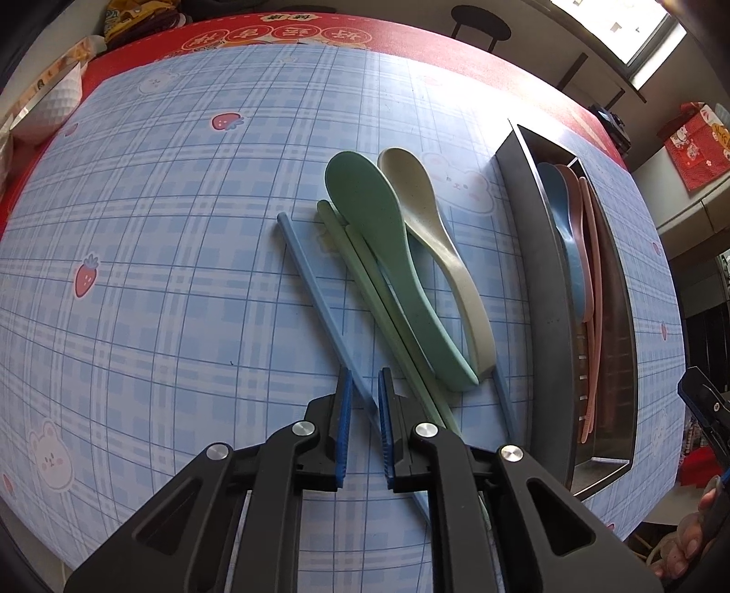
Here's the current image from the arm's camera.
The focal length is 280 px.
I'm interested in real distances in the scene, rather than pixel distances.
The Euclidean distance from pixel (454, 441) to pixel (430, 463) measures 1.0cm.
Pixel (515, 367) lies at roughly 15.2cm from the camera.
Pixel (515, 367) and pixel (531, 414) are 3.5cm apart.
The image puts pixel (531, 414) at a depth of 14.6cm.
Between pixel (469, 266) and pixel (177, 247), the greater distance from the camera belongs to pixel (469, 266).
